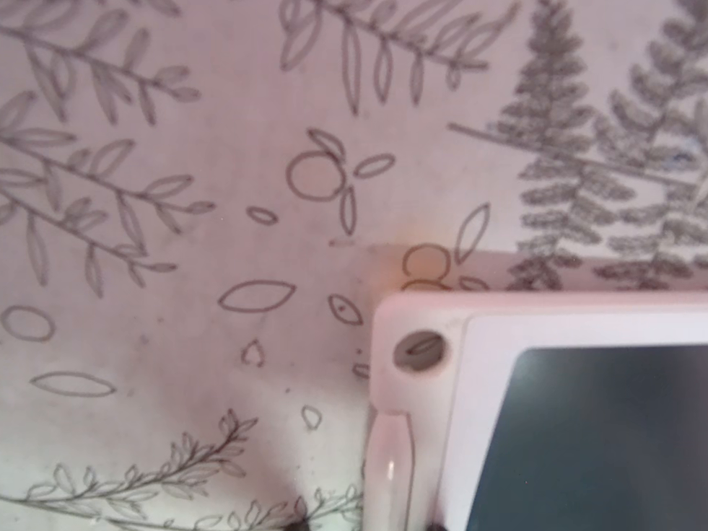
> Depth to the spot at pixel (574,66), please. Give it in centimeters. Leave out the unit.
5.5
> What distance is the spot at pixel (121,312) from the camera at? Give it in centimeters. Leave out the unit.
7.0
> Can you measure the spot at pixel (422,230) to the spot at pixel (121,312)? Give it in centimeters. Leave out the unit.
4.3
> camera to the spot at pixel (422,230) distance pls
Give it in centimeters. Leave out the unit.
6.5
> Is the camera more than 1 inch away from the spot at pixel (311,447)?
Yes
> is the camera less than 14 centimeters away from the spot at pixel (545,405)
Yes
